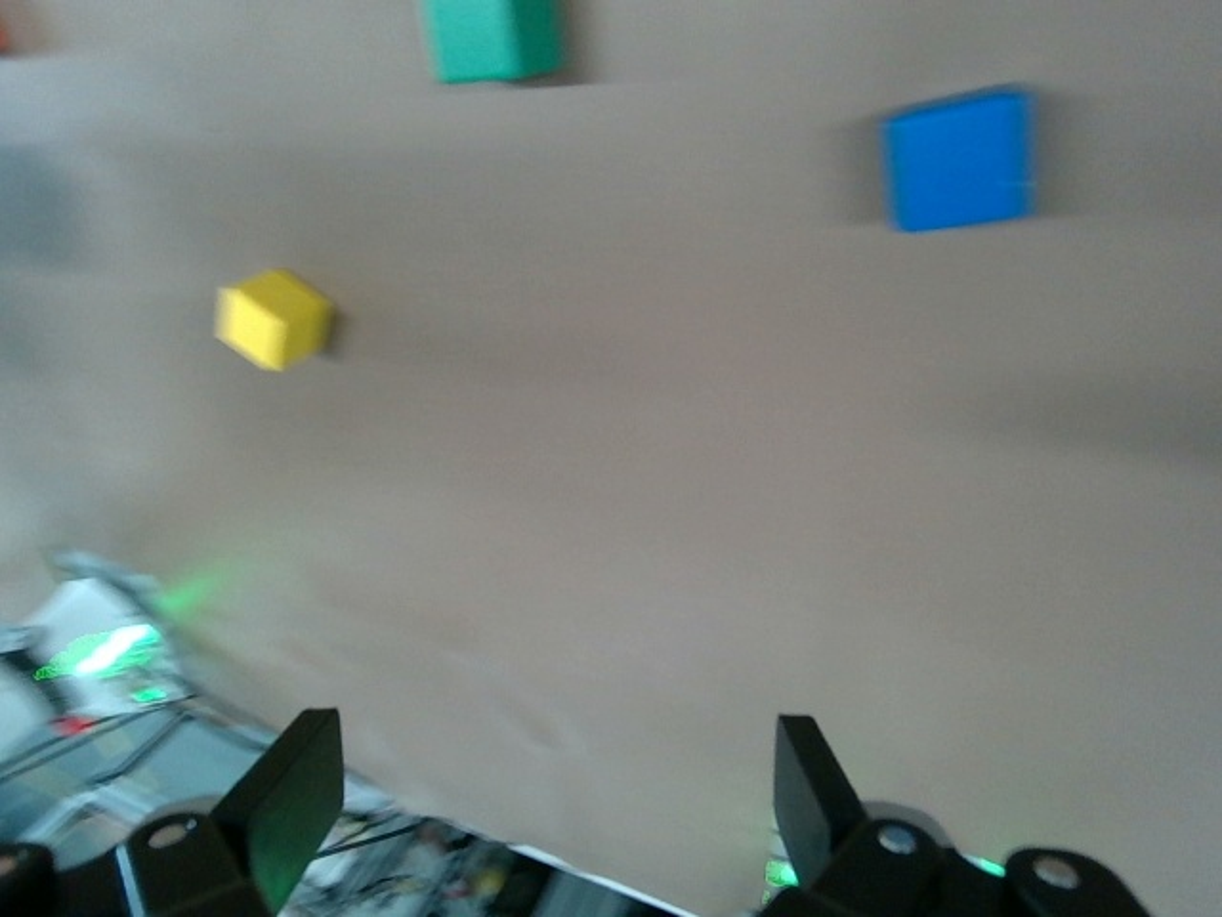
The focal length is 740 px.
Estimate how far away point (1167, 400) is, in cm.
35.8
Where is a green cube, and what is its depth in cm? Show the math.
Location: (485, 39)
Edge pixels: (432, 41), (560, 41)
Size in pixels = 560 - 432 = 128 px
Actual size ≈ 6.7 cm
Distance from the camera = focal length · actual size / size in pixels = 740 · 6.7 / 128 = 38.7 cm
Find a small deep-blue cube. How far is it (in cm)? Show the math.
Location: (957, 157)
Edge pixels: (954, 98), (971, 223)
Size in pixels = √((971 - 954)² + (223 - 98)²) = 126 px
Actual size ≈ 5.1 cm
Distance from the camera = focal length · actual size / size in pixels = 740 · 5.1 / 126 = 30.0 cm
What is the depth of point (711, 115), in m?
0.38
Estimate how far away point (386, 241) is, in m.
0.51
